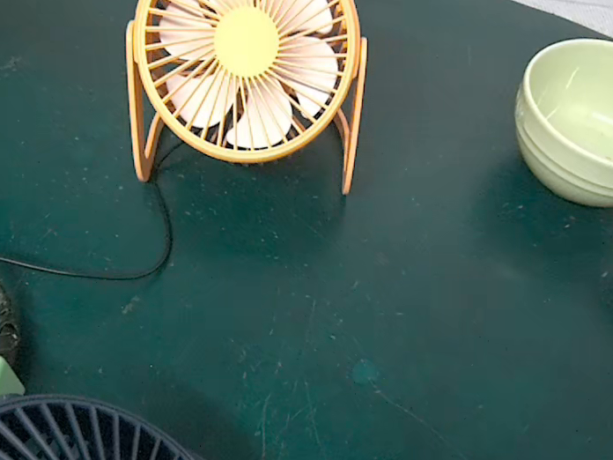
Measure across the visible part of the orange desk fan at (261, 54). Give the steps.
Physical size ≈ 14.2 cm
Endpoints: (126, 45), (366, 61)
Size in the image = √((366 − 126)² + (61 − 45)²) = 241 px
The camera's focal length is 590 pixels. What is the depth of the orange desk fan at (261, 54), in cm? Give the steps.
Depth = focal length × physical size ÷ size in the image = 590 × 14.2 ÷ 241 = 34.8 cm
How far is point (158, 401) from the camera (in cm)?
32.6
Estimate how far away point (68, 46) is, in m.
0.491
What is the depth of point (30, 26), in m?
0.502
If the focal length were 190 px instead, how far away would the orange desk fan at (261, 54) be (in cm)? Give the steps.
Depth = focal length × physical size ÷ size in the image = 190 × 14.2 ÷ 241 = 11.2 cm
